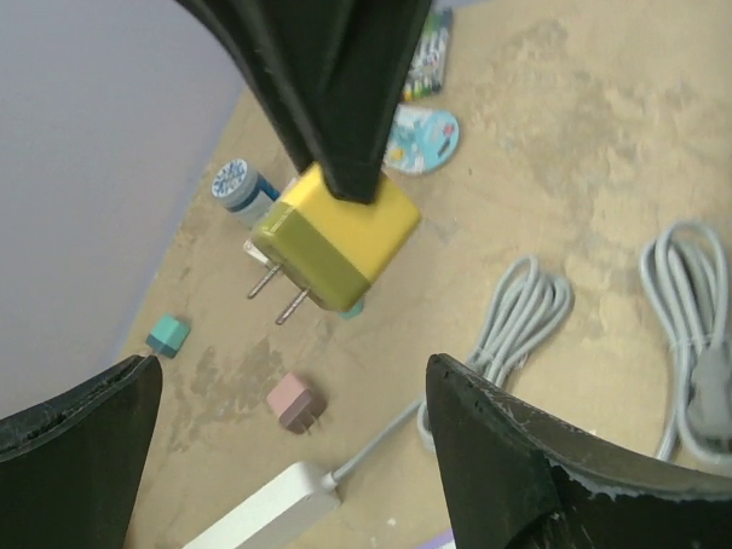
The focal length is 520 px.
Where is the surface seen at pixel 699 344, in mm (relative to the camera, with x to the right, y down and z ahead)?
(215, 45, 355)

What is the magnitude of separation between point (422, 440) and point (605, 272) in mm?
199

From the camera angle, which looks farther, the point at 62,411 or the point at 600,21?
the point at 600,21

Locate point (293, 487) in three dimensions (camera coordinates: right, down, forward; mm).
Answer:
(-59, 172, 411)

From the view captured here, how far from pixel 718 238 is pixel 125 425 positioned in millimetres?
403

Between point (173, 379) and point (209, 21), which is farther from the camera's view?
point (173, 379)

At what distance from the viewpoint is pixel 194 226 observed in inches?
30.00

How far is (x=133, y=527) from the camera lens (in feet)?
1.755

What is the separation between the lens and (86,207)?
672 millimetres

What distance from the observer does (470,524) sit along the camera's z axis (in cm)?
10.9

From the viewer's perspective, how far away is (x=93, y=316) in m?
0.682

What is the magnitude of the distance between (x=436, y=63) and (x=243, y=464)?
20.23 inches

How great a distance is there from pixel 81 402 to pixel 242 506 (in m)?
0.372

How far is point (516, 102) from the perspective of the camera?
22.29 inches

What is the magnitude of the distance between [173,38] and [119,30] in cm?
9.7

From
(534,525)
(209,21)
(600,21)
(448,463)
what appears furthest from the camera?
(600,21)

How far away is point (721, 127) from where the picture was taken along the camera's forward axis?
0.444 m

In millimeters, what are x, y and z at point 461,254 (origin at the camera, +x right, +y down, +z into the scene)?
(89, -19, 504)

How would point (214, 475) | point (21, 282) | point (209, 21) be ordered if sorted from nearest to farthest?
point (209, 21)
point (214, 475)
point (21, 282)

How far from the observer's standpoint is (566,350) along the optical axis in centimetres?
41.5

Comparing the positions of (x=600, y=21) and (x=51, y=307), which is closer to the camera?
(x=600, y=21)

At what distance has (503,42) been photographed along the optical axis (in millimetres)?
621

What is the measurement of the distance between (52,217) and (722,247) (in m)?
0.699
